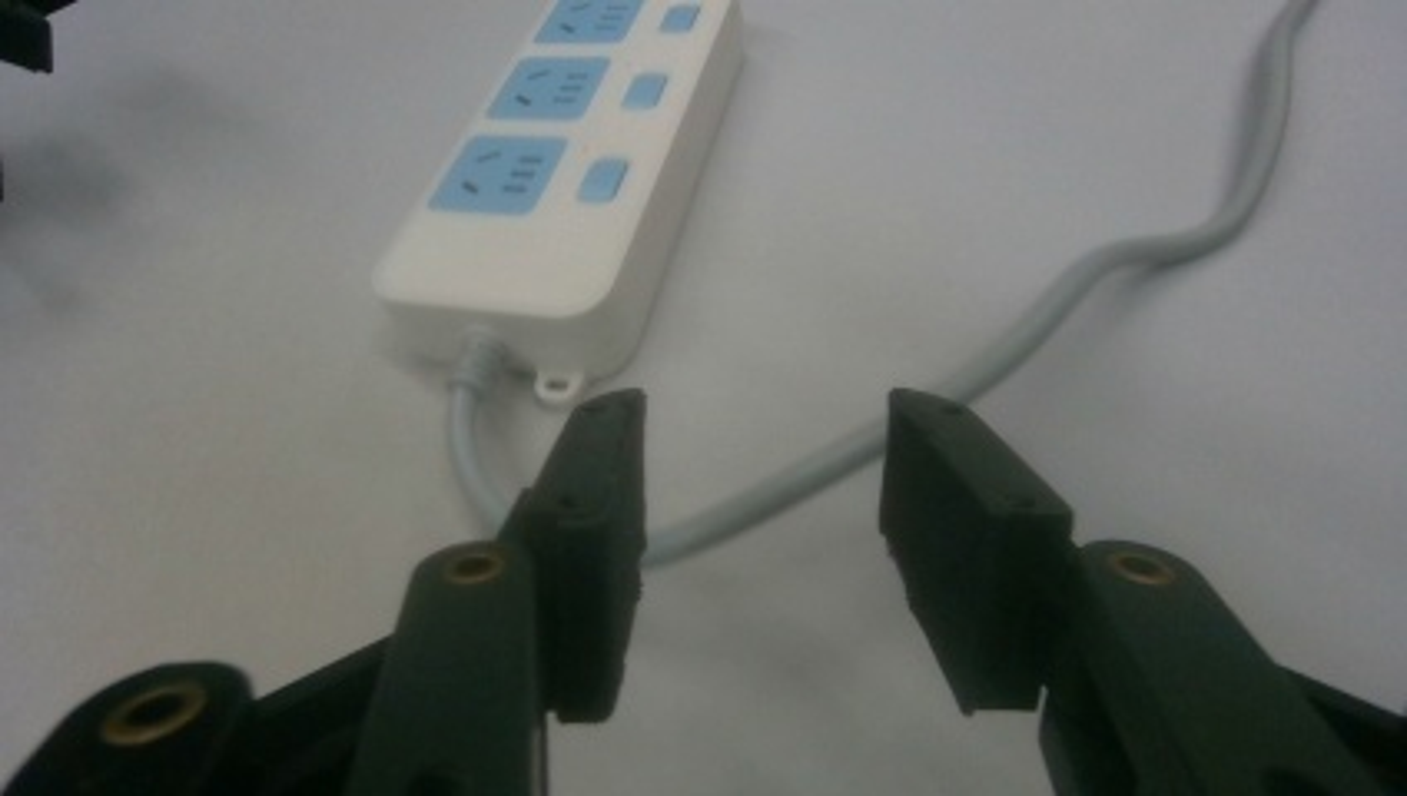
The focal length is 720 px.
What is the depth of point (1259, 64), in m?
0.24
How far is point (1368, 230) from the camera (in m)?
0.20
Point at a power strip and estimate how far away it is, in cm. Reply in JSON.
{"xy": [535, 240], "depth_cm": 19.5}
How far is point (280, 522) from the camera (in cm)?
19.0
